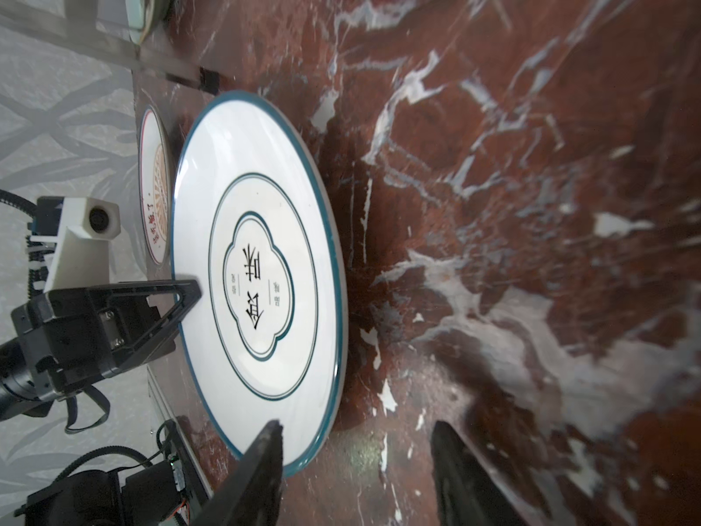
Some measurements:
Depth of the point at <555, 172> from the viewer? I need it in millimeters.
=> 75 millimeters
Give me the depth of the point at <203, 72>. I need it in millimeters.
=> 228 millimeters
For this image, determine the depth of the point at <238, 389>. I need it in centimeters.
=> 21.1 centimeters
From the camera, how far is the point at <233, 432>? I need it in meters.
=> 0.207 meters
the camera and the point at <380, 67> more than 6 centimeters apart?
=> yes
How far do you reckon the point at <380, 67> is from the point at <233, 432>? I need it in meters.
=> 0.224 meters
